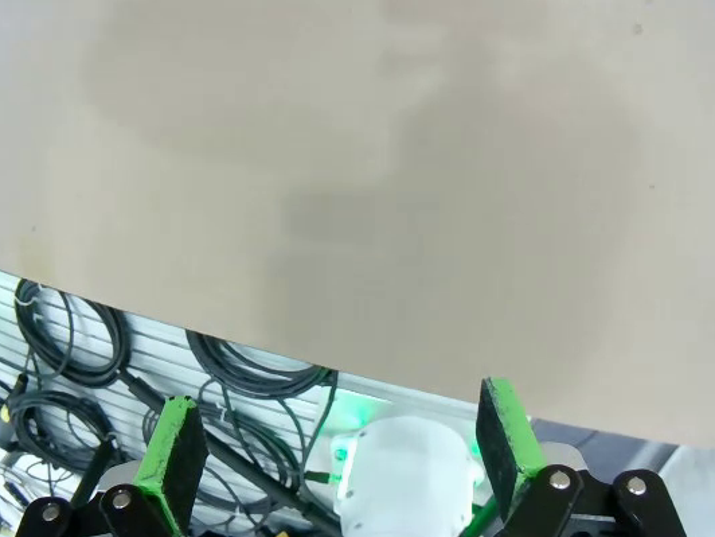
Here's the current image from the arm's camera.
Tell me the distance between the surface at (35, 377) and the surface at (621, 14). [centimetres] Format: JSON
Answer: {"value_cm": 79.3}
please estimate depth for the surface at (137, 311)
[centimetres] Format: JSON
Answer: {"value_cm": 34.0}
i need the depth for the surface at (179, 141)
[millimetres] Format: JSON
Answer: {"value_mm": 274}
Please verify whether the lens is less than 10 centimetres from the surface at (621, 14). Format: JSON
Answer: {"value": false}
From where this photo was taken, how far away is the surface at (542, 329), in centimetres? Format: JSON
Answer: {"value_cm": 29.4}
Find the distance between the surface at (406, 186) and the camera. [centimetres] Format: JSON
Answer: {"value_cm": 26.7}
